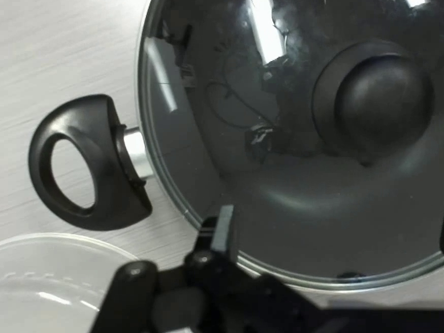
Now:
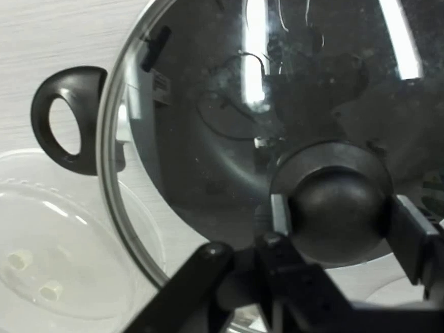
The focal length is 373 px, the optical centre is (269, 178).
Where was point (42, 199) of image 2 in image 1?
[36, 290]
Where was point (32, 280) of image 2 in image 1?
out of view
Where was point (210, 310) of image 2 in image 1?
on the gripper
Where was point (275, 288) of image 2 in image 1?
on the gripper
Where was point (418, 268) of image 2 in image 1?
on the gripper
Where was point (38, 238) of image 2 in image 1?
out of view
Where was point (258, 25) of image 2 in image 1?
out of view
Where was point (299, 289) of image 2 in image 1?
on the gripper
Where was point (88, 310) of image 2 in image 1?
out of view
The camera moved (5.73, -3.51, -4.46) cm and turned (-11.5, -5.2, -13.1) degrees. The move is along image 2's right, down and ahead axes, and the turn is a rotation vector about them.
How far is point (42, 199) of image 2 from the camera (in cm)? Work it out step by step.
In image 1: (36, 290)
Lens distortion: small
Corrected for the turn = (36, 290) rotated by (11.5, 5.2, 13.1) degrees = (76, 162)
Shift in y = 162 − 199 = -37 px
Pixels from centre = 162 − 178 = -16 px
Depth = (focal length × move down − pixels from centre × move ahead) ÷ shift = (373 × (-3.51) − (-16) × (-4.46)) ÷ (-37) = (-1309.23 − 71.36) ÷ (-37) = -1380.59 ÷ (-37) = 37.3 cm
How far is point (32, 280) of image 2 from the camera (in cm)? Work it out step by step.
In image 1: out of view, so can't triangulate
Estimated depth ≈ 43.4 cm
